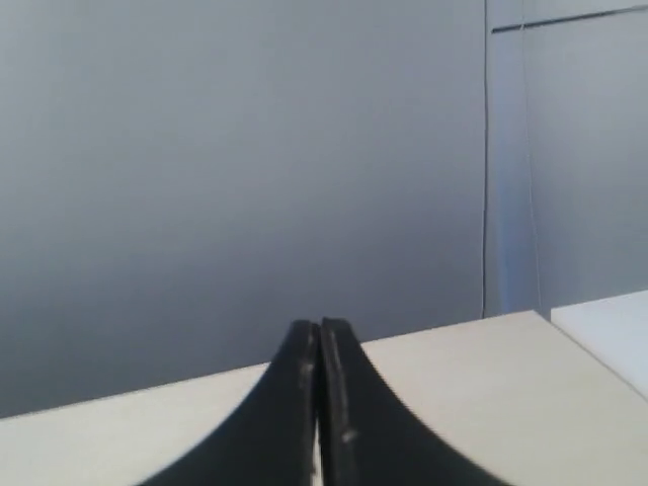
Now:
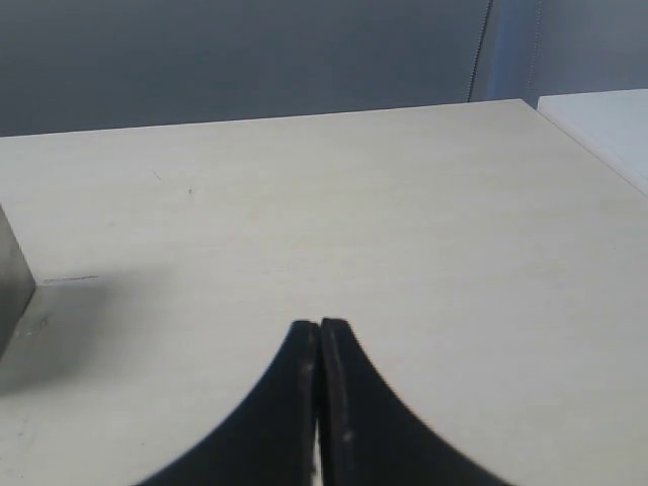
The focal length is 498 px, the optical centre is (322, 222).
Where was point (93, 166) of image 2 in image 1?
[130, 437]
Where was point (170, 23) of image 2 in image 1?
[200, 268]
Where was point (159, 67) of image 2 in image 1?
[190, 305]
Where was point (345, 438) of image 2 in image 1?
on the gripper
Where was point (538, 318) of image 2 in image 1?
out of view
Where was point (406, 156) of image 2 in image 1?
[431, 396]
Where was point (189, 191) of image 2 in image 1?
hidden
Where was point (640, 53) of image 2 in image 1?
[636, 246]
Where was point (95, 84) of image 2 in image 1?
[131, 327]
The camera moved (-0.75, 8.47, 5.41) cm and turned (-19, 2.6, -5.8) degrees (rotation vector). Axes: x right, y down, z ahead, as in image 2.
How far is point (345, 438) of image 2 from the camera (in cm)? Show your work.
In image 1: it moves with the camera, so can't triangulate
Estimated depth ≈ 7.0 cm
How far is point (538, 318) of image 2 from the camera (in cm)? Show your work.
In image 1: out of view, so can't triangulate
Estimated depth ≈ 35.8 cm
